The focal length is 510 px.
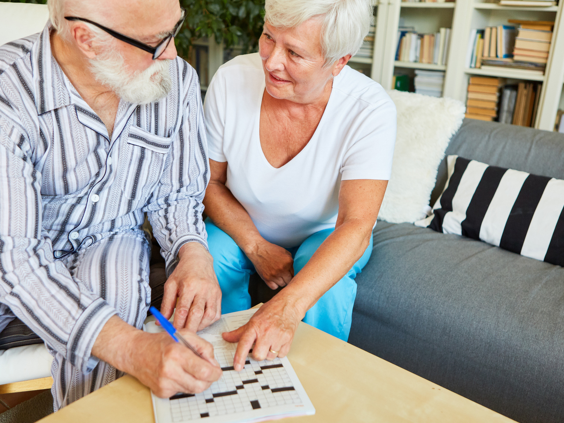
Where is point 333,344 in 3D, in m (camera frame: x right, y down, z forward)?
(0.09, 0.23, 0.89)

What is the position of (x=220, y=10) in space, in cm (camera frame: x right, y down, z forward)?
(-30, -100, 252)

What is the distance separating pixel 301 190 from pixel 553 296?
0.73 m

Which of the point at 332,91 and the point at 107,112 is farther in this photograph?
the point at 332,91

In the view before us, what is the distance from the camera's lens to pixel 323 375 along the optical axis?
31.7 inches

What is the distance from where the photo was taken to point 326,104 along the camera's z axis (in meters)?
1.30

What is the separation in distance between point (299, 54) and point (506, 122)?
2079 mm

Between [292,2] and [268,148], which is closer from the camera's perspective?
[292,2]

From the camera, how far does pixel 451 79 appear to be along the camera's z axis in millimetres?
2897

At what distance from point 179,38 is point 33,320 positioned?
1.96 m

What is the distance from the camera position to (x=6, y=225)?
868 millimetres

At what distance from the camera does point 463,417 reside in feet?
2.43

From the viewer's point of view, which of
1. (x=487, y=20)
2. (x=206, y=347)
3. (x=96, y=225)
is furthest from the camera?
(x=487, y=20)

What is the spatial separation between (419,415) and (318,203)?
0.68 m

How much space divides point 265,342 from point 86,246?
48 cm

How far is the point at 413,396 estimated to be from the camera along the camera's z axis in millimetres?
774

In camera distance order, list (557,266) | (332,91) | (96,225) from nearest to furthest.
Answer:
(96,225) → (332,91) → (557,266)

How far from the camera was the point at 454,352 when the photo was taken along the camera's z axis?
4.46 feet

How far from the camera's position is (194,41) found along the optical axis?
11.3 feet

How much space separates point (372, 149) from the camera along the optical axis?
3.96 feet

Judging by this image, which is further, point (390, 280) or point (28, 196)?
point (390, 280)

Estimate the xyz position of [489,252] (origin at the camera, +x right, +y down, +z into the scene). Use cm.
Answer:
(66, 13, 162)

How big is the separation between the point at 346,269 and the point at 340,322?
190mm
